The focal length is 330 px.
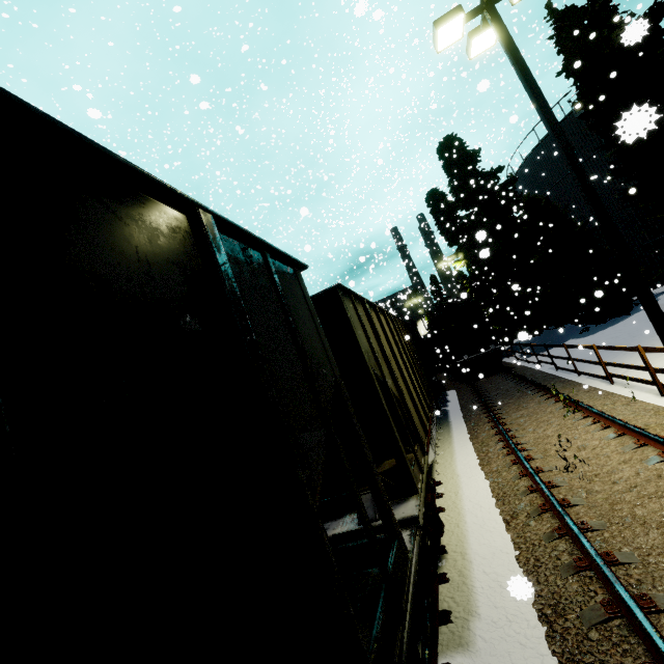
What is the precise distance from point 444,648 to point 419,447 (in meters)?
2.44

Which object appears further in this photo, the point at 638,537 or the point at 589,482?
the point at 589,482

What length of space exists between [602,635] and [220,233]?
492cm

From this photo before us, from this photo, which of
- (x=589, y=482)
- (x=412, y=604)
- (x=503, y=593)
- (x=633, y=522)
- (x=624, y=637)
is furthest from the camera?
(x=589, y=482)

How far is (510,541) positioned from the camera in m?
5.07

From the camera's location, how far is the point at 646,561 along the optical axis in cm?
372

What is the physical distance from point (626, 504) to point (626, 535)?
763 millimetres

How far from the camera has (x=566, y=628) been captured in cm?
340

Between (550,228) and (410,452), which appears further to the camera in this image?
(550,228)

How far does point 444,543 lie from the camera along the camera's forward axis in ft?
17.8

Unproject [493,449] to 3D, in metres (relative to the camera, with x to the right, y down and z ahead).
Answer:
(4.23, 3.09, 8.70)

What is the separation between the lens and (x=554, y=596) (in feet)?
12.5

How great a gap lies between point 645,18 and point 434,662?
62.7 feet

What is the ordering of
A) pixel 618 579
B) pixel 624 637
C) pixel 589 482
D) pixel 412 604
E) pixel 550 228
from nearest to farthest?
pixel 412 604
pixel 624 637
pixel 618 579
pixel 589 482
pixel 550 228

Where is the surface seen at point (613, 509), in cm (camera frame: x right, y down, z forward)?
(403, 254, 475)

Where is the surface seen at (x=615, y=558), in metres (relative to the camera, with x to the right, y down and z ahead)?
(3.28, 2.62, 3.84)

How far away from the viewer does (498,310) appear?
2825cm

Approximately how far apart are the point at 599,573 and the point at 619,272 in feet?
65.7

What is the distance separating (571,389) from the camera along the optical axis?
11.3 m

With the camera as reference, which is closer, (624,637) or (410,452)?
(624,637)

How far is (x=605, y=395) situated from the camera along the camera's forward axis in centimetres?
960

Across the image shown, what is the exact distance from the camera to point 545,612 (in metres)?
3.69

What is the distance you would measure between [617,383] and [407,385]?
8.28 m
